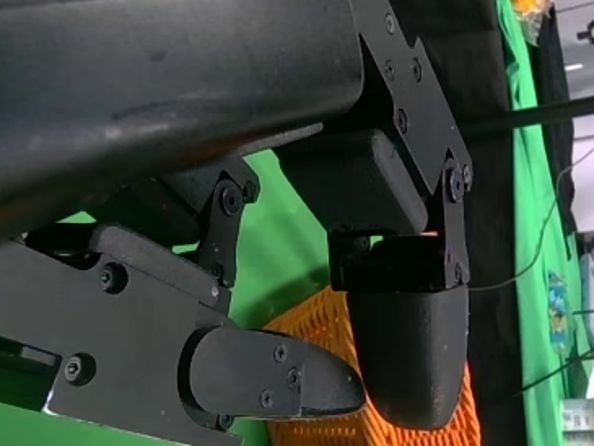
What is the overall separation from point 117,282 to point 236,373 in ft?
0.11

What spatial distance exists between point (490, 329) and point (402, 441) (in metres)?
0.50

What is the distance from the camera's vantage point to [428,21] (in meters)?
0.92

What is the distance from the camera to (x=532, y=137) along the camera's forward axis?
38.58 inches

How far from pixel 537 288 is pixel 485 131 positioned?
255 millimetres

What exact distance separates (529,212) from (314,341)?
682mm

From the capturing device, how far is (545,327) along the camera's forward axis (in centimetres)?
95.1

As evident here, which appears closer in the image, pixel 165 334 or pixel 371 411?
pixel 165 334

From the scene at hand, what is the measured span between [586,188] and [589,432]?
1034 millimetres

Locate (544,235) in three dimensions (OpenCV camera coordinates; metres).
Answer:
(0.406, 0.019, 1.014)

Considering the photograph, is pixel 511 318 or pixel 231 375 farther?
pixel 511 318

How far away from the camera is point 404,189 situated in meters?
0.14

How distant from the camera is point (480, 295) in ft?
3.10

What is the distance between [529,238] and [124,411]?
3.012 feet

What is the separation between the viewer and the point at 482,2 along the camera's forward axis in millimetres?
883

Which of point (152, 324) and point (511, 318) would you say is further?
point (511, 318)

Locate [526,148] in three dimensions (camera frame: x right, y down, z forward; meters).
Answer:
(0.346, -0.112, 0.943)

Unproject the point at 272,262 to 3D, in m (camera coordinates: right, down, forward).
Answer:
(-0.015, 0.026, 0.417)

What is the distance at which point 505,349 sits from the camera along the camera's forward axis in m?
0.94

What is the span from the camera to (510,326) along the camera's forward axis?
936 mm

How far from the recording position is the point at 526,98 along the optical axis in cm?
99.6

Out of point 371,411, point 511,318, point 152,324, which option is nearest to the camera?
point 152,324

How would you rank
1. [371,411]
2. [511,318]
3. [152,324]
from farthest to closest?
[511,318] → [371,411] → [152,324]
